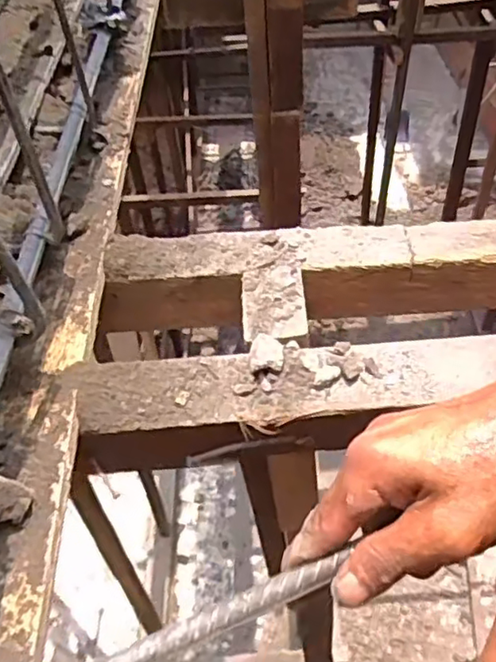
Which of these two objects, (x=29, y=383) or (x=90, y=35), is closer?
(x=29, y=383)

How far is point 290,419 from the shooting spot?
0.406 metres

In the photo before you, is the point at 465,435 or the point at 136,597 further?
the point at 136,597

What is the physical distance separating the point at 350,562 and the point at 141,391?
180mm

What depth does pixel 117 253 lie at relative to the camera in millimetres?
483

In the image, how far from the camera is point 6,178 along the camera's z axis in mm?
489

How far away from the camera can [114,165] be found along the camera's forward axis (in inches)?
21.47

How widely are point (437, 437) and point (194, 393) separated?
180mm

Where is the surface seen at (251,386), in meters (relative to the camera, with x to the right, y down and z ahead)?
(0.003, 0.035, 0.412)

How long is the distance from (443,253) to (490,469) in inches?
9.82

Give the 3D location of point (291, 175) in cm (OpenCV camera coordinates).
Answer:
(7.3, -26.2, 101.2)

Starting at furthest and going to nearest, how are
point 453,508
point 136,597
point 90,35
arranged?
1. point 136,597
2. point 90,35
3. point 453,508

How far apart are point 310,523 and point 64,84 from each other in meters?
0.481

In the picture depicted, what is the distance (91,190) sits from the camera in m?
0.524

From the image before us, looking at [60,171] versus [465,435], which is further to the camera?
[60,171]

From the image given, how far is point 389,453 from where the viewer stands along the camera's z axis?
0.929 ft

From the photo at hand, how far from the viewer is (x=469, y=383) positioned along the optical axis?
0.406 meters

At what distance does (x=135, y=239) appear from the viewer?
0.494 m

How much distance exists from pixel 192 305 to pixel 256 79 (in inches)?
21.19

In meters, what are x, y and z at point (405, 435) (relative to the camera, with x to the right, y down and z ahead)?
(0.074, 0.048, 0.287)

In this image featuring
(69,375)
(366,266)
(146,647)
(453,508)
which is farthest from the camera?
(366,266)

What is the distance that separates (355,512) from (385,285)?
0.785 feet

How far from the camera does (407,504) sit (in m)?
0.287
